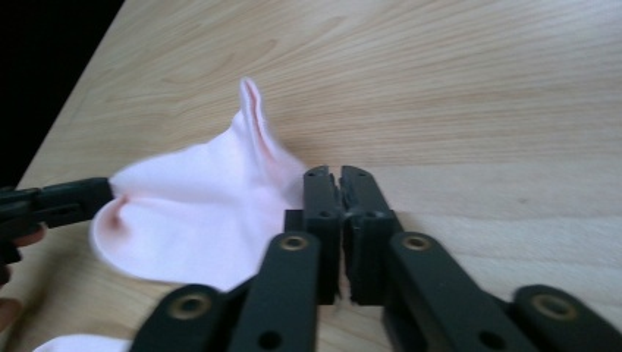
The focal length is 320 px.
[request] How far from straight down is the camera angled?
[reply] 42°
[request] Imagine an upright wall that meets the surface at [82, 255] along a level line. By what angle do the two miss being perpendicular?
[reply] 0°
